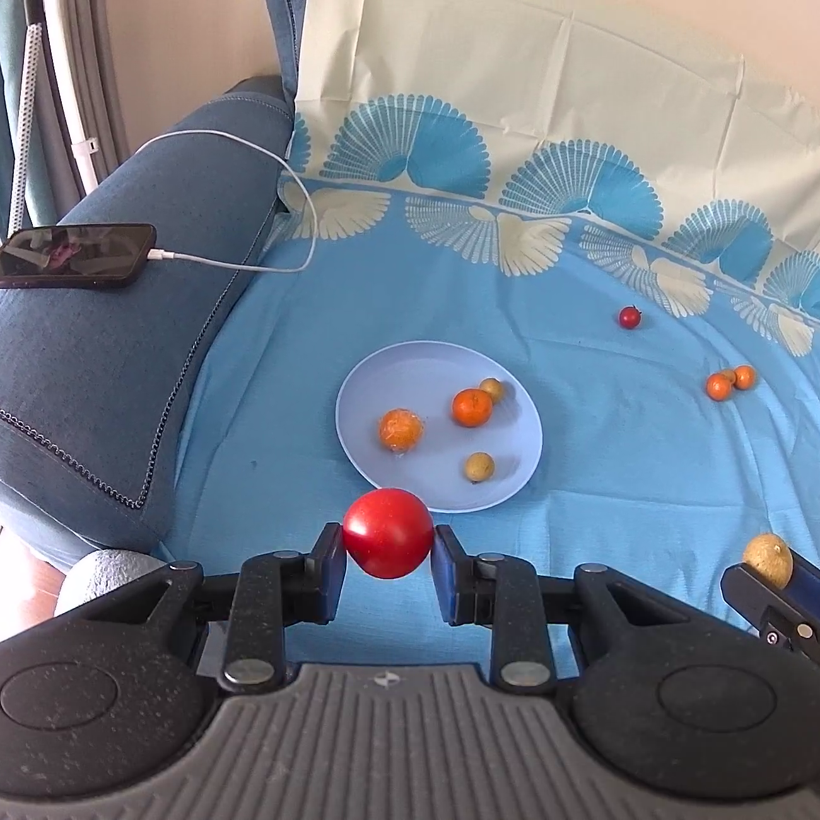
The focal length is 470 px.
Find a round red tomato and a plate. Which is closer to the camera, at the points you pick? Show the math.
Round red tomato: pixel (388, 533), depth ≈ 13.4 cm
Plate: pixel (419, 377), depth ≈ 47.5 cm
Comparison: 13.4 < 47.5
Closer: round red tomato
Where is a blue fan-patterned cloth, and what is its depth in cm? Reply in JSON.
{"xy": [654, 479], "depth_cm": 43.9}
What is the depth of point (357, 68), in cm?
53.9
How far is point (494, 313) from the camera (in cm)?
55.5
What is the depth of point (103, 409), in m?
0.292
